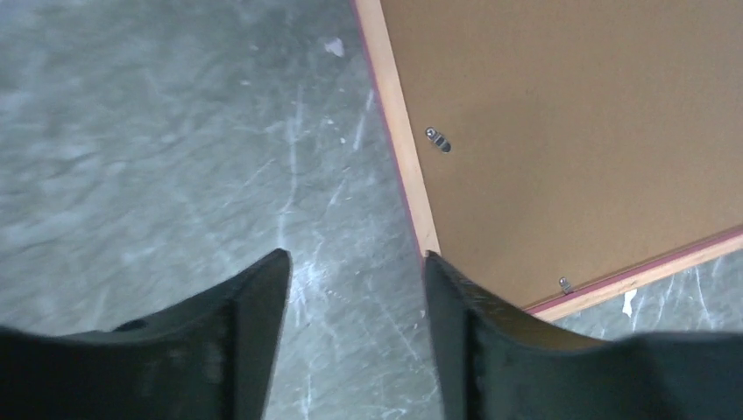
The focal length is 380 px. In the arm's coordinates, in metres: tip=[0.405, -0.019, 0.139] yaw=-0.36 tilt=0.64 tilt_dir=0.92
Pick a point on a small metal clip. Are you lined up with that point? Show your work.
Small metal clip: at (435, 136)
Going straight down, the gripper lands at: (324, 186)
Error right in the picture ≈ 0.079 m
Error up in the picture ≈ 0.037 m
Picture right, in the arm's axes = (cos(yaw), sin(yaw)) = (cos(-0.36), sin(-0.36)) = (0.936, -0.352)
Picture up, in the arm's axes = (-sin(yaw), cos(yaw)) = (0.352, 0.936)
Move = error right * picture right + error up * picture up = 0.079 * (0.936, -0.352) + 0.037 * (0.352, 0.936) = (0.087, 0.007) m
Goal = tip + move = (0.405, -0.019) + (0.087, 0.007) = (0.492, -0.012) m
Distance to move = sqrt(0.087^2 + 0.007^2) = 0.087 m
Lined up (within 0.02 m)? 0.087 >= 0.02, so no
